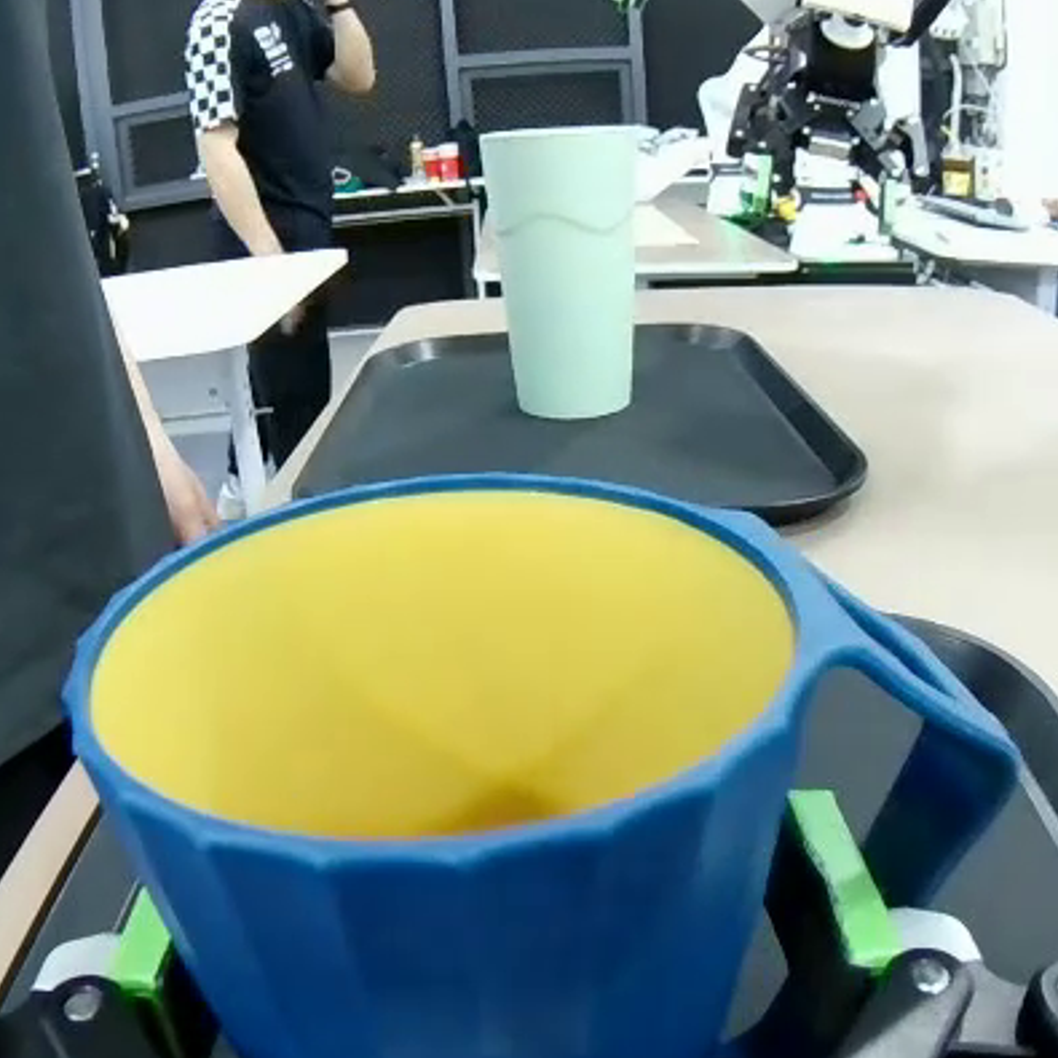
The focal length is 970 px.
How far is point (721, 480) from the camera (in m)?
0.430
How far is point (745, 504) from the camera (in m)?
0.389
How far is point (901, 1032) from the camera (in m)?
0.083
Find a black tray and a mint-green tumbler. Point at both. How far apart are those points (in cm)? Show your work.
Black tray: at (724, 432), depth ~ 49.1 cm
Mint-green tumbler: at (563, 186), depth ~ 47.4 cm
Difference across the image ~ 15.1 cm
Depth difference = 49.1 - 47.4 = 1.7 cm
Straight-line distance = sqrt(difference across the image**2 + depth difference**2) = sqrt(15.1**2 + 1.7**2) = 15.2 cm
